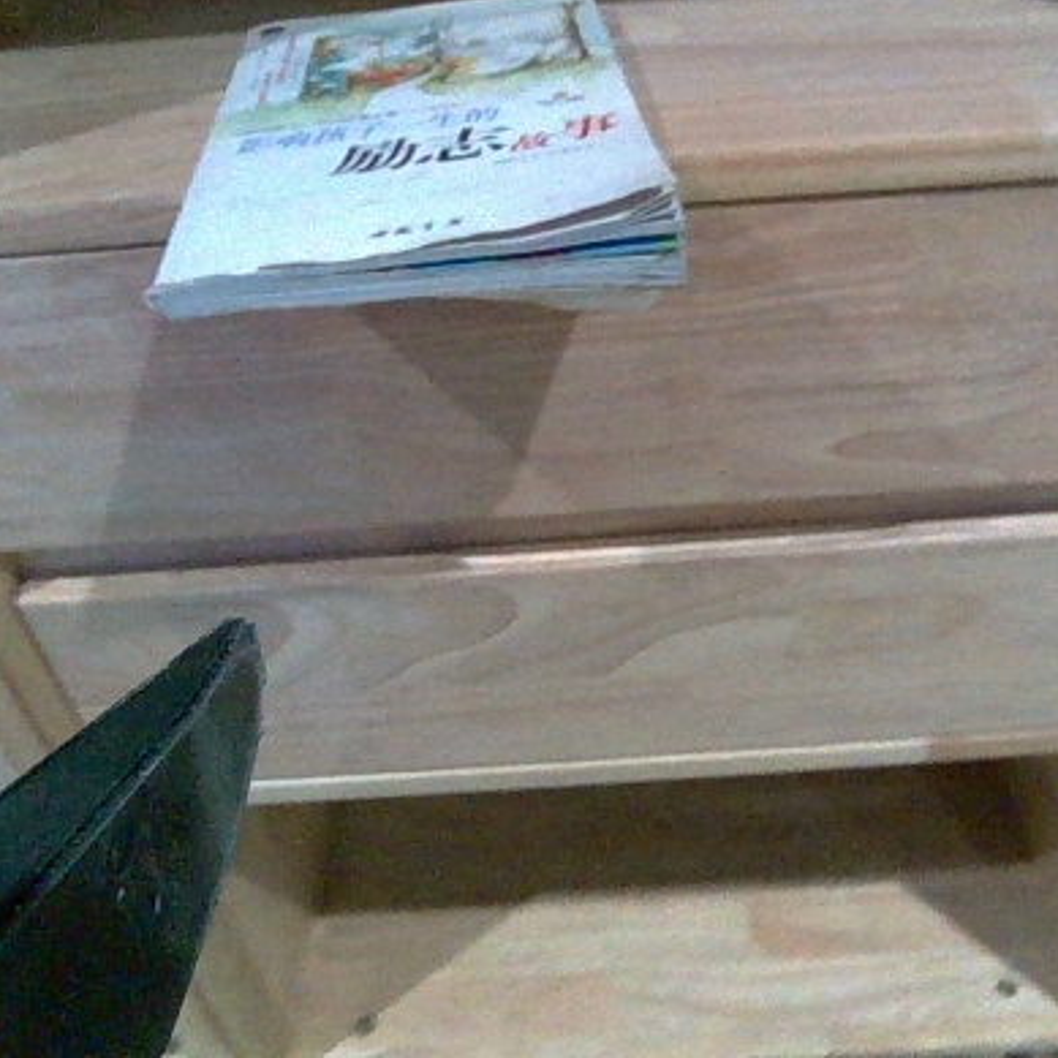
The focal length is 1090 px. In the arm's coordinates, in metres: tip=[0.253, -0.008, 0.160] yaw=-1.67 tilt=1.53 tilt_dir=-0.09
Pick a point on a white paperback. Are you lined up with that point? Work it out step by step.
White paperback: pixel (428, 134)
Where the gripper would land if it went straight down: (712, 1047)
Offset right in the image ≈ -0.068 m
Offset up in the image ≈ 0.257 m
Image right, in the arm's axes = (cos(yaw), sin(yaw)) = (cos(-1.67), sin(-1.67)) = (-0.099, -0.995)
Image up, in the arm's axes = (-sin(yaw), cos(yaw)) = (0.995, -0.099)
Move = offset right × image right + offset up × image up = -0.068 × (-0.099, -0.995) + 0.257 × (0.995, -0.099) = (0.262, 0.042) m
Target = tip + move = (0.253, -0.008) + (0.262, 0.042) = (0.515, 0.034) m
Length of the move = √(0.262² + 0.042²) = 0.265 m
Lined up (within 0.02 m)? 0.265 ≥ 0.02, so no
